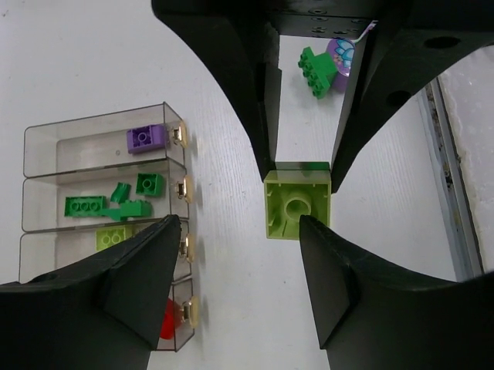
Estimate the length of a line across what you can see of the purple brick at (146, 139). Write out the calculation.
Physical size: about 3.8 cm
Edge pixels: (144, 126), (149, 151)
Size in pixels = sqrt((149 - 144)^2 + (151 - 126)^2) = 25 px
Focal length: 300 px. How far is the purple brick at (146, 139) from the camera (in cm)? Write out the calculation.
Depth = focal length * physical size / size in pixels = 300 * 3.8 / 25 = 45.6 cm
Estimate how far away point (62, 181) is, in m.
0.47
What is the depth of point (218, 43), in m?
0.09
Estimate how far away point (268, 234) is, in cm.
15.9
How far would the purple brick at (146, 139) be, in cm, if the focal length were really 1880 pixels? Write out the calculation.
Depth = focal length * physical size / size in pixels = 1880 * 3.8 / 25 = 285.8 cm
